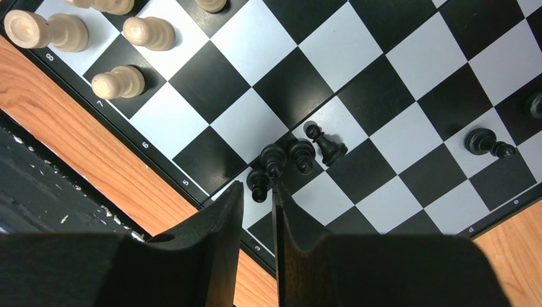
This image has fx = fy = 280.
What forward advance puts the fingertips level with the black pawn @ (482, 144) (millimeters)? 20 millimeters
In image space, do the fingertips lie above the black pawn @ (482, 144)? no
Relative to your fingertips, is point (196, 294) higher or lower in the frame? lower
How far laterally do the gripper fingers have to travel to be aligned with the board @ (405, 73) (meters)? 0.078 meters right
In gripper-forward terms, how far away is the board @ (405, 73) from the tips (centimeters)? 4.4 centimeters
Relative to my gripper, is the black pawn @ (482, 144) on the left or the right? right
